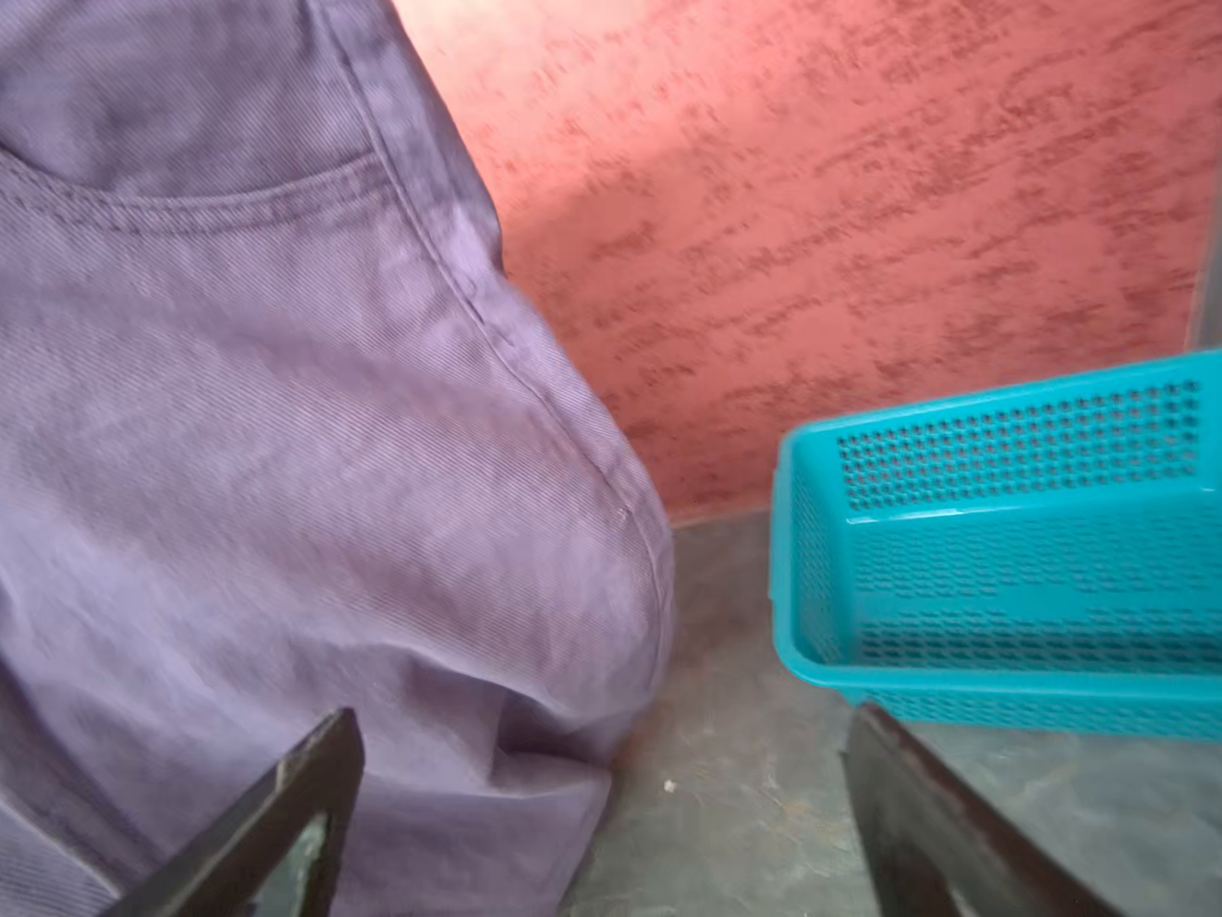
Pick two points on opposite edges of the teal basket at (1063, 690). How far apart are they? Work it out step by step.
Real size ≈ 25.3 cm
Edge pixels: (1054, 379), (1054, 730)
Size in pixels = 730 − 379 = 351 px
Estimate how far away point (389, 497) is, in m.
0.188
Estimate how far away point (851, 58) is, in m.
0.388
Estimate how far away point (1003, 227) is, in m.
0.435
